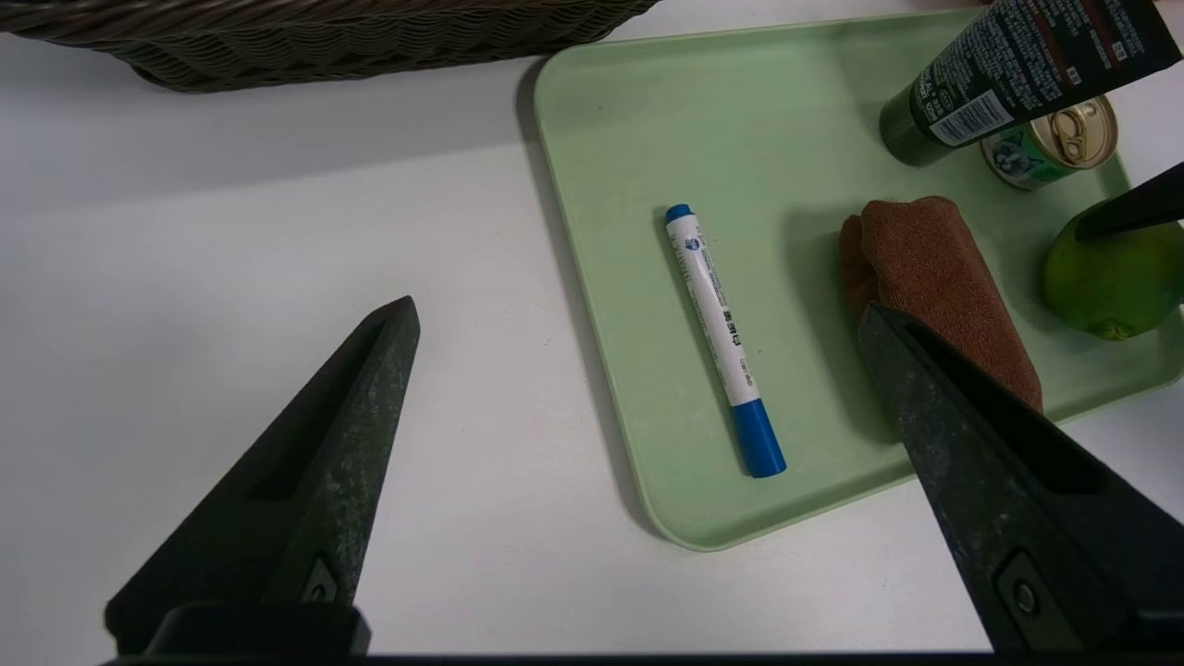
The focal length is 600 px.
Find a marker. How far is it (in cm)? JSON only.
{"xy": [722, 334], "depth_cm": 29.8}
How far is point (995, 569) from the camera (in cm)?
8.4
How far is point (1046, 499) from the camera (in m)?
0.075
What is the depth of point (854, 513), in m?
0.316
